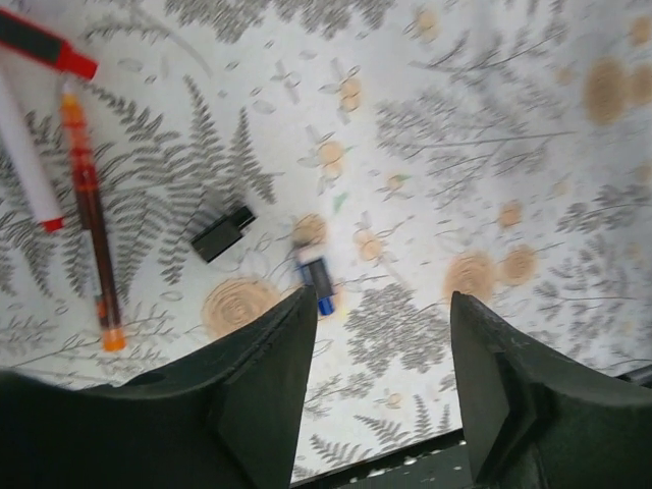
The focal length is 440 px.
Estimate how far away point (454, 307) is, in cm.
13.7
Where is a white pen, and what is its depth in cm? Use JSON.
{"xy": [10, 122], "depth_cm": 17.5}
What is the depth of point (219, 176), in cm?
21.8
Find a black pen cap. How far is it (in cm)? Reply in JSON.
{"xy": [223, 232], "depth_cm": 21.2}
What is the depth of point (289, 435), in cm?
11.2
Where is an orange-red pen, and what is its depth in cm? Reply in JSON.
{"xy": [92, 219], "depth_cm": 19.2}
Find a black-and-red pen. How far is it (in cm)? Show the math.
Pixel: (41, 43)
Opposite edges: (35, 62), (49, 31)
Size in pixels = sqrt((49 - 35)^2 + (62 - 31)^2) = 34 px
Actual size ≈ 1.3 cm
Distance = focal length * actual size / size in pixels = 440 * 1.3 / 34 = 16.8 cm
